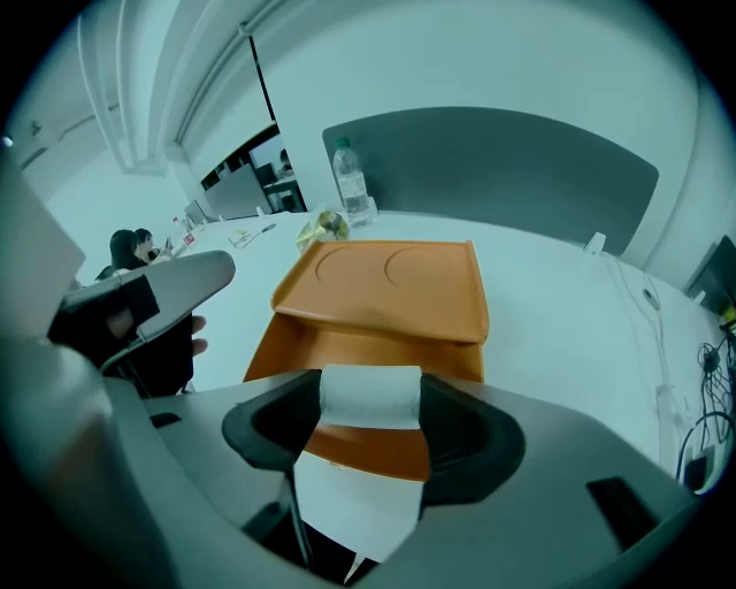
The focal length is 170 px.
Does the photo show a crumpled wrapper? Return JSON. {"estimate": true}
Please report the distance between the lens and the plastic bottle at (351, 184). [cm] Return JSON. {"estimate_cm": 38.0}
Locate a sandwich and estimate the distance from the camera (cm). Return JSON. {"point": null, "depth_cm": null}
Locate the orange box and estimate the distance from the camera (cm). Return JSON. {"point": [386, 299], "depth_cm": 19.5}
